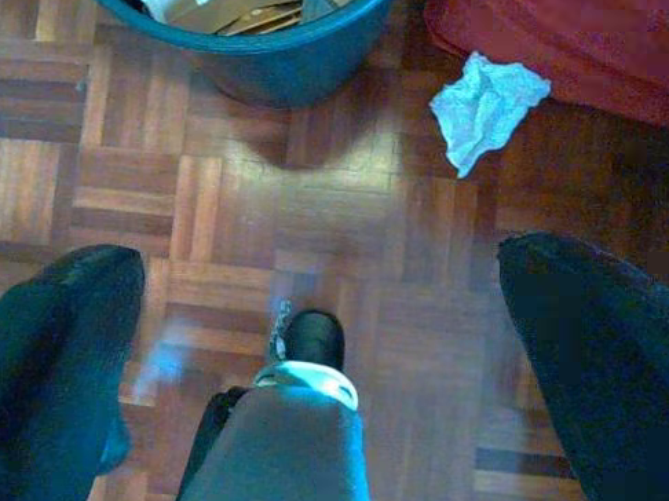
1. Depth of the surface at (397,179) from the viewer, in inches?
25.0 inches.
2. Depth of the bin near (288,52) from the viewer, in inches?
15.2 inches.
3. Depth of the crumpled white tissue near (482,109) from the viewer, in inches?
23.6 inches.
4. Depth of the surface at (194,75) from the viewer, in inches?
25.0 inches.
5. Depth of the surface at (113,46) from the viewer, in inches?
25.0 inches.
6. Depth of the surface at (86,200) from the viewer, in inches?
25.2 inches.
